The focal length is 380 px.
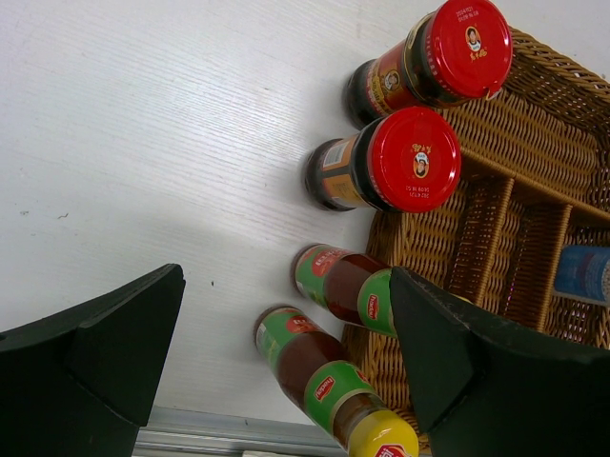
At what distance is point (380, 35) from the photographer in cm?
36.6

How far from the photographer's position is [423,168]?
232mm

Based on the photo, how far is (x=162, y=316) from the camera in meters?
0.130

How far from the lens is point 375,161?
222 mm

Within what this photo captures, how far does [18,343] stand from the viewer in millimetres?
72

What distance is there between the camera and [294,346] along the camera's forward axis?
0.857 ft

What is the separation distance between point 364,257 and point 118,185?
0.203m

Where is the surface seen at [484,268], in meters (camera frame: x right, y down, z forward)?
(0.177, 0.035, 0.353)

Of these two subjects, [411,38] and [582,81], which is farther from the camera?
[582,81]

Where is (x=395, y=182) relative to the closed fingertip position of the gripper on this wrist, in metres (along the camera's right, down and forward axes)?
(0.064, -0.047, 0.076)

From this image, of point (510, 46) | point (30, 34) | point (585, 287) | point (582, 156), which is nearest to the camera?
point (510, 46)

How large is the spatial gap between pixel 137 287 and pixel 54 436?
0.047 m

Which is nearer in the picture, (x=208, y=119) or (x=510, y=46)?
(x=510, y=46)

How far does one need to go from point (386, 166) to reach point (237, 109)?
0.533 feet

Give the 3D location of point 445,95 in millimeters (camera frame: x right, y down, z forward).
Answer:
(99, -91, 249)

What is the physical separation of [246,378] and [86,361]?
0.278m

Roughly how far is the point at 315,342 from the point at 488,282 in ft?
0.838

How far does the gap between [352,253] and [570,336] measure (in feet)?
1.107

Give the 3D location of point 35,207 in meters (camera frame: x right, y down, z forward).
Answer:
(-0.201, -0.019, 0.283)

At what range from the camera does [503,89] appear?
1.334 ft

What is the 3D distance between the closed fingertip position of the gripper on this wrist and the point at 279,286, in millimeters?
201

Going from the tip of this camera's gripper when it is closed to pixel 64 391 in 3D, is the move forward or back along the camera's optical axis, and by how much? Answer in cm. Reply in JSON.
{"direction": "back", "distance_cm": 7.2}

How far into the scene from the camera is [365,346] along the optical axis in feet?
1.042

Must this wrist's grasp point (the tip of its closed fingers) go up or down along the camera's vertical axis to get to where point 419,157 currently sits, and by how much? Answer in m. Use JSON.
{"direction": "up", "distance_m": 0.063}

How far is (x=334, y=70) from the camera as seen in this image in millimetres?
352

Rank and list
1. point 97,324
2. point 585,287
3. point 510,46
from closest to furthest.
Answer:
point 97,324 → point 510,46 → point 585,287

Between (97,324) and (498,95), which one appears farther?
(498,95)
